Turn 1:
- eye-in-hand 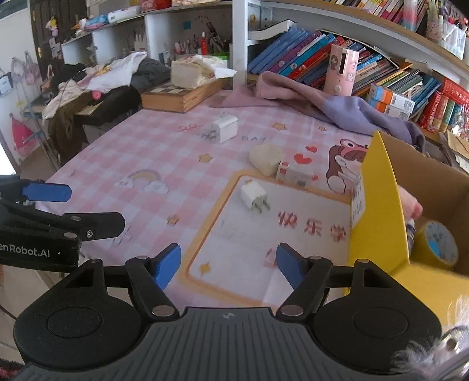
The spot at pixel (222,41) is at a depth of 71.1 centimetres.
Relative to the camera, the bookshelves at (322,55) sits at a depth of 50.5 centimetres.
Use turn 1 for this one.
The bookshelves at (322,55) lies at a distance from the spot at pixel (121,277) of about 69.7 centimetres.
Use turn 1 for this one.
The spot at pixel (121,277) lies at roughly 7.7 centimetres from the camera.
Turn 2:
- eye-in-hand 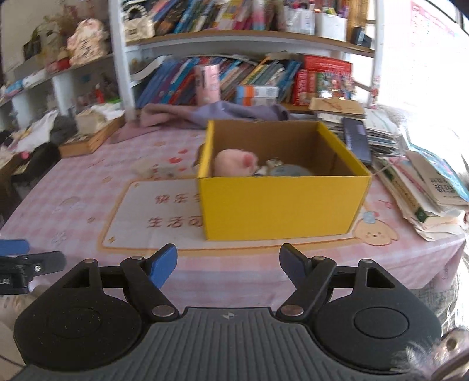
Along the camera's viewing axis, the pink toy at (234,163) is 37.7 centimetres out.
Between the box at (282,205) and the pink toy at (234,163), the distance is 13.2 centimetres.
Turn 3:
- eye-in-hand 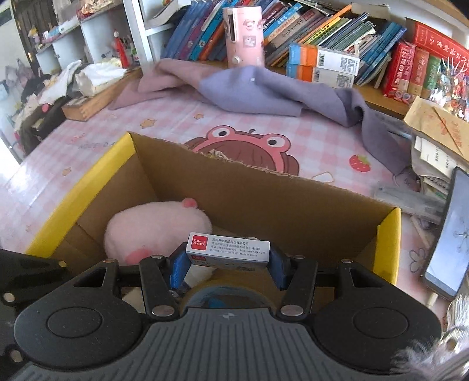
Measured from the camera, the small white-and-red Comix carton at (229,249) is 12.5 centimetres away.
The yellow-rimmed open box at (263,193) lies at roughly 16.3 centimetres from the camera.
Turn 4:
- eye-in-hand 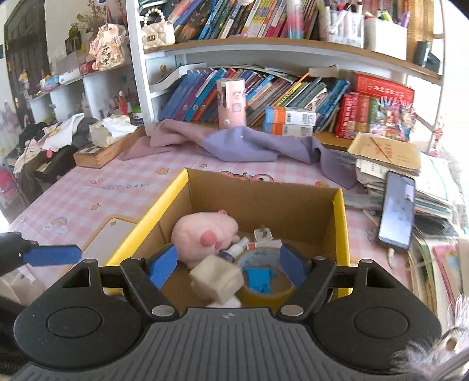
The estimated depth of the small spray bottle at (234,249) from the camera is 31.4 centimetres.
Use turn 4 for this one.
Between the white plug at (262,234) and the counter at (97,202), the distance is 40.2 centimetres.
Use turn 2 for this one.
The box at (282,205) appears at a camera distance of 28.2 centimetres.
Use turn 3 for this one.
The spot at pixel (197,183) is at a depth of 19.7 centimetres.
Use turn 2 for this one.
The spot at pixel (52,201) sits 41.1 centimetres from the camera.
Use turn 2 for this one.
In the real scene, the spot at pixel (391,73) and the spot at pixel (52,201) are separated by 153.8 centimetres, point to point.
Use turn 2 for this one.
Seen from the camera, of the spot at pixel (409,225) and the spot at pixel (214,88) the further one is the spot at pixel (214,88).
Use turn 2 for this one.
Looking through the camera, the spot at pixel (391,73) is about 79.6 centimetres away.
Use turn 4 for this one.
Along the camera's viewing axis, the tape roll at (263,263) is 29.5 centimetres out.
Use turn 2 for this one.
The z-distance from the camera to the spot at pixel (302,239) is 32.7 centimetres.
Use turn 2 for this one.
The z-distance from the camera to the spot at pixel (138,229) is 35.2 centimetres.
